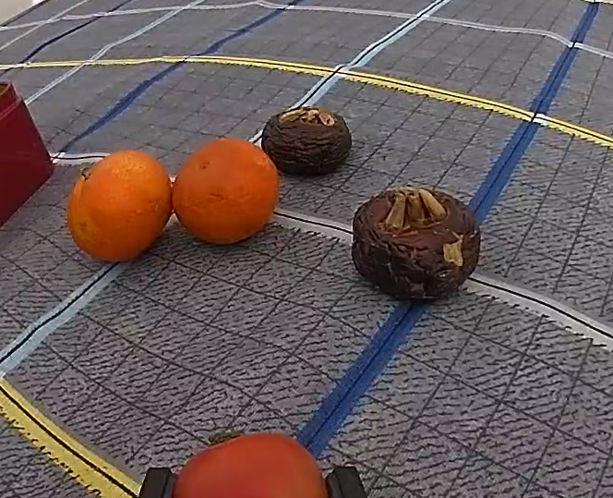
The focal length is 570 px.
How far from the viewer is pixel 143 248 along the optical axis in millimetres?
189

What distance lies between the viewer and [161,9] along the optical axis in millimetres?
459

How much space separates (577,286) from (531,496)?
0.072 metres

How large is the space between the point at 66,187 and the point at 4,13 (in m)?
1.786

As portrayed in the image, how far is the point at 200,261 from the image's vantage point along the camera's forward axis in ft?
0.628

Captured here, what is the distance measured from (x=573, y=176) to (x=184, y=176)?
0.146 m

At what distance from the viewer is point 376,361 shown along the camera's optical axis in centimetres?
15.0

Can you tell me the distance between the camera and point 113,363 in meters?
0.163

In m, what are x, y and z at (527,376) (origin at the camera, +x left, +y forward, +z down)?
(-0.059, 0.140, 0.032)

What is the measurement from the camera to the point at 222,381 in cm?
15.2

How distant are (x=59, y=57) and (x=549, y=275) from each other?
402 millimetres

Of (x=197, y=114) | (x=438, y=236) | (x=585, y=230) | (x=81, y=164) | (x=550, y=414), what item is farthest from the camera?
(x=197, y=114)

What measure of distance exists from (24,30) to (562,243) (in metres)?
0.579

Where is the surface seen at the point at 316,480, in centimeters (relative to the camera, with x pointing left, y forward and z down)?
(-0.2, 10.4, 4.5)

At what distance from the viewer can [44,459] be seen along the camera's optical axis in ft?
0.452

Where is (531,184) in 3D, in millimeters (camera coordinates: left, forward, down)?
(-84, 202, -26)

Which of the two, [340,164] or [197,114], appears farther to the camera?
[197,114]

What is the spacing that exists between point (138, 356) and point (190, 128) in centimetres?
13.9

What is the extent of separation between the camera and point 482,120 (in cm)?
24.0

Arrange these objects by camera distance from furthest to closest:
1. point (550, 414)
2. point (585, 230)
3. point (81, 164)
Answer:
point (81, 164) → point (585, 230) → point (550, 414)

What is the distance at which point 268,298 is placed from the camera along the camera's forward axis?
174 millimetres

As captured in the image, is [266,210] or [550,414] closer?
[550,414]
